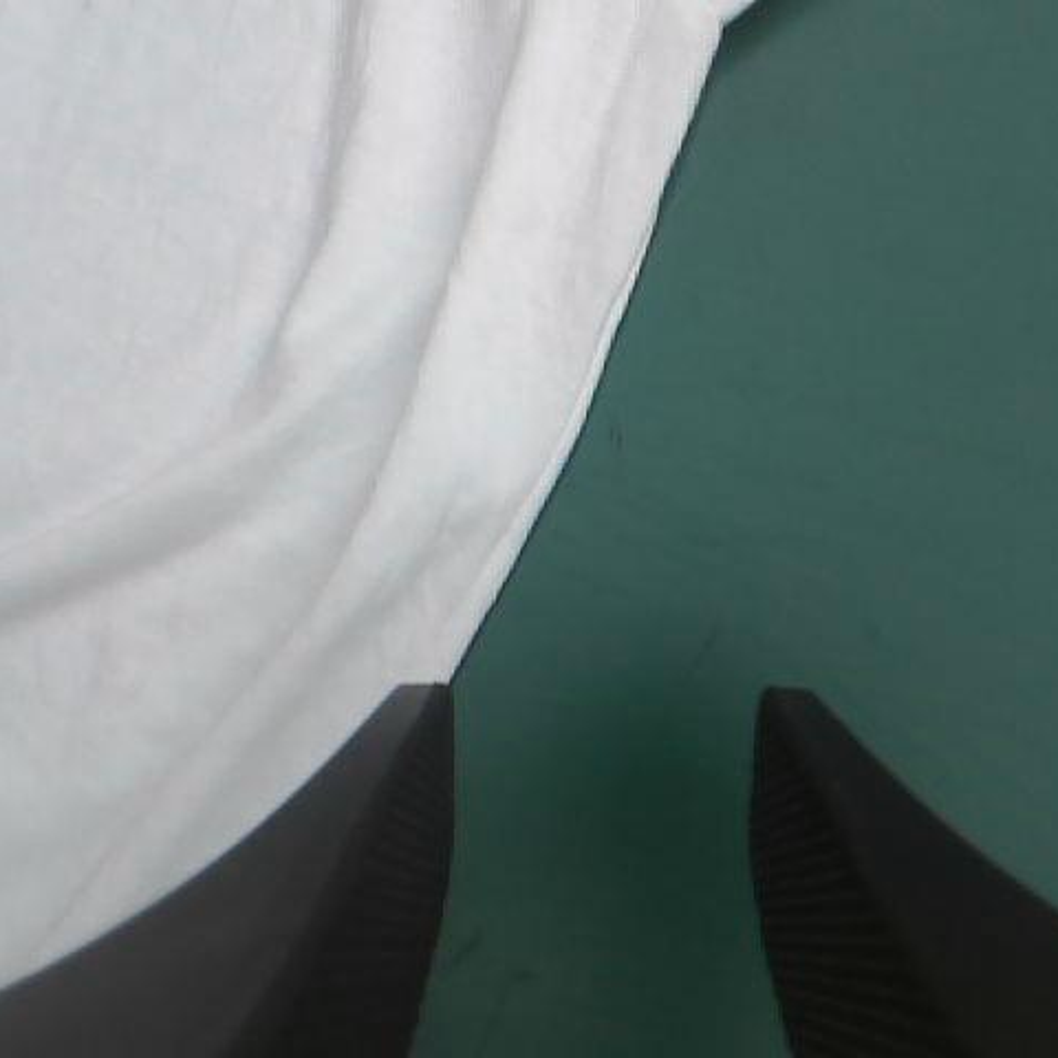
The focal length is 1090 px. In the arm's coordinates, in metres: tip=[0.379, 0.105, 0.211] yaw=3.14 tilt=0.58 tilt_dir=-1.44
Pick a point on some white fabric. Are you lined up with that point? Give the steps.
White fabric: pixel (263, 276)
Where the gripper would land: (638, 737)
Offset right in the image ≈ -0.094 m
Offset up in the image ≈ 0.111 m
Image right, in the arm's axes = (cos(yaw), sin(yaw)) = (cos(3.14), sin(3.14)) = (-1.000, 0.002)
Image up, in the arm's axes = (-sin(yaw), cos(yaw)) = (-0.002, -1.000)
Move = offset right × image right + offset up × image up = -0.094 × (-1.000, 0.002) + 0.111 × (-0.002, -1.000) = (0.094, -0.111) m
Target = tip + move = (0.379, 0.105) + (0.094, -0.111) = (0.473, -0.006) m
Length of the move = √(0.094² + (-0.111)²) = 0.145 m
Lined up (within 0.02 m)? 0.145 ≥ 0.02, so no
